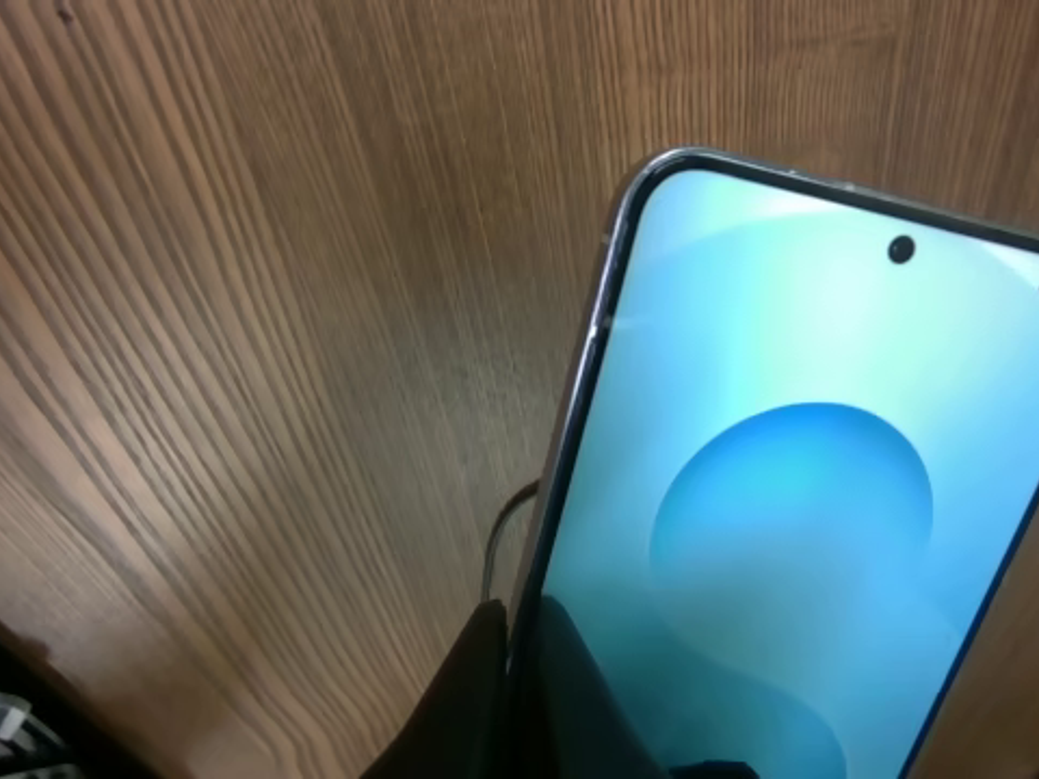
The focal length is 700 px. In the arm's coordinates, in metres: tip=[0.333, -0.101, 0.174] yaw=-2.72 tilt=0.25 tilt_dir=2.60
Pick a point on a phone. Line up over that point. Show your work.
Phone: pixel (845, 349)
Spot straight below the gripper: (452, 158)
Offset right in the picture: about 0.042 m
Offset up in the picture: about 0.036 m, ignoring height (the point only appears below the landing spot because of the viewpoint)
Picture right, in the arm's axes = (cos(yaw), sin(yaw)) = (cos(-2.72), sin(-2.72)) = (-0.912, -0.409)
Picture up, in the arm's axes = (-sin(yaw), cos(yaw)) = (0.409, -0.912)
Move = offset right * picture right + offset up * picture up = 0.042 * (-0.912, -0.409) + 0.036 * (0.409, -0.912) = (-0.024, -0.050) m
Target = tip + move = (0.333, -0.101) + (-0.024, -0.050) = (0.309, -0.151) m
Length of the move = sqrt((-0.024)^2 + (-0.050)^2) = 0.055 m
Already lined up (within 0.02 m)? 0.055 >= 0.02, so no
